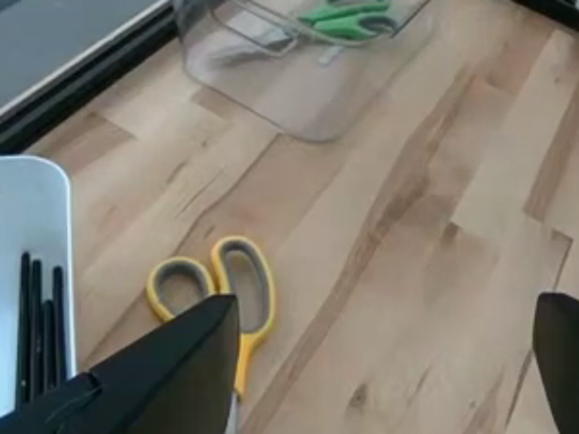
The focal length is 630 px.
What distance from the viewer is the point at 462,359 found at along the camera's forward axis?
1.258 feet

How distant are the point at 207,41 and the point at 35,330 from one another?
0.23 meters

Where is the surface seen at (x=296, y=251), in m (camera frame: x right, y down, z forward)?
(0.005, 0.023, 0.418)

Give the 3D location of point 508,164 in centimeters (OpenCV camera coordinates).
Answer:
(17.8, -4.2, 49.5)

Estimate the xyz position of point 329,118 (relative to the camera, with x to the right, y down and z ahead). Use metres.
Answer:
(0.030, -0.074, 0.467)

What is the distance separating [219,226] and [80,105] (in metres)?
0.14

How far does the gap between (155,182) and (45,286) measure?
103mm

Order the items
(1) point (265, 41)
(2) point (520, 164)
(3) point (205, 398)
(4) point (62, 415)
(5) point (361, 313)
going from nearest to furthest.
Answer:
(4) point (62, 415) < (3) point (205, 398) < (5) point (361, 313) < (1) point (265, 41) < (2) point (520, 164)

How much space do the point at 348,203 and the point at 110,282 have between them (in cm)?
17.0

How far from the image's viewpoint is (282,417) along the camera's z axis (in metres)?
0.35

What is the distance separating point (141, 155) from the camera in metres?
0.45

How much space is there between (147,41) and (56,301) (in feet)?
0.78

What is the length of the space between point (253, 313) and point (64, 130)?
7.70 inches

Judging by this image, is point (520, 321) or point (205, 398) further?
point (520, 321)

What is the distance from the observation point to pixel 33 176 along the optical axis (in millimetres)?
337

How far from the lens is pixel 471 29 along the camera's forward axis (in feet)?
1.98

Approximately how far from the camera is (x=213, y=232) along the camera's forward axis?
1.372 feet

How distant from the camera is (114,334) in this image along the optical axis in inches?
14.40

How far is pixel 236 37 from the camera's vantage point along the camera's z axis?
1.447 ft

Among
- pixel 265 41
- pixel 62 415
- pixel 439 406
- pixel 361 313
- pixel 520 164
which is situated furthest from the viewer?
pixel 520 164

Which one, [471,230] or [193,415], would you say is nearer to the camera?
[193,415]

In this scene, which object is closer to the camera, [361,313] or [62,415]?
[62,415]

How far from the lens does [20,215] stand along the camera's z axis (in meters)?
0.36
